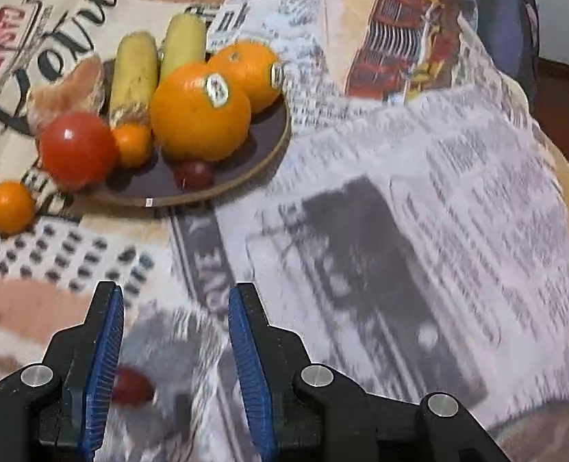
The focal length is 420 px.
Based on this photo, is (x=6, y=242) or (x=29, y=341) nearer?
(x=29, y=341)

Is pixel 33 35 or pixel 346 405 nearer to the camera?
pixel 346 405

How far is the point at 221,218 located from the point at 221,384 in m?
0.106

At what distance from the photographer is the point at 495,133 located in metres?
0.331

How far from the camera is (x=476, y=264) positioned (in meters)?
0.260

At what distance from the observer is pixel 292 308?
0.776 feet

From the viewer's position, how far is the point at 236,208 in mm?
272

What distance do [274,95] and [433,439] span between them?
0.910 ft

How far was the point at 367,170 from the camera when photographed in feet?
0.986

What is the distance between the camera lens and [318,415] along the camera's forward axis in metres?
0.079

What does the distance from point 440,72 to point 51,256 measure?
379 millimetres

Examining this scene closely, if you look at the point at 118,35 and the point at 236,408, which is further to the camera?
the point at 118,35

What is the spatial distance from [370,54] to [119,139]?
257mm

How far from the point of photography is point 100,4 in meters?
0.414

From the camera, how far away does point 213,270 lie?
0.246 m

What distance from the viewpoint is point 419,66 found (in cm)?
38.5

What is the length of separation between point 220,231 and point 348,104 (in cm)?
16.2

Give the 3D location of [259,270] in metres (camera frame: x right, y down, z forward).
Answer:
(-0.014, 0.023, 0.249)

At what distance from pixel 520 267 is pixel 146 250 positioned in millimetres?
250

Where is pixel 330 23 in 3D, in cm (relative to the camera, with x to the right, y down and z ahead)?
(5.7, -21.0, 40.2)

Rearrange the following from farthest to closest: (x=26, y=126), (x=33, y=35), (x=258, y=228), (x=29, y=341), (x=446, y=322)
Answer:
(x=33, y=35) > (x=26, y=126) > (x=258, y=228) > (x=446, y=322) > (x=29, y=341)

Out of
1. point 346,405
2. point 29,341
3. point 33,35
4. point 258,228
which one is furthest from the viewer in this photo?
point 33,35

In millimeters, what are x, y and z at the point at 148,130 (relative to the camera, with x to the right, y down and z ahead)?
(-98, -74, 291)
